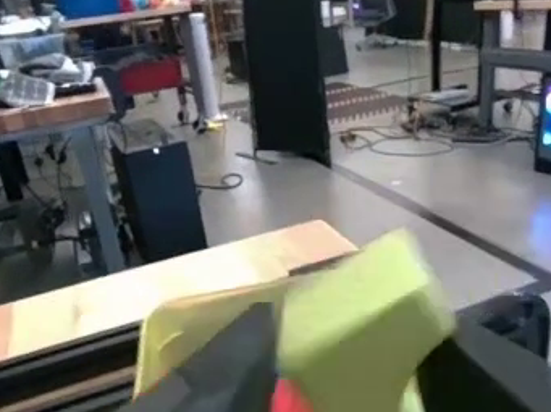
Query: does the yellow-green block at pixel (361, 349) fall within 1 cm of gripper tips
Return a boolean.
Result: False
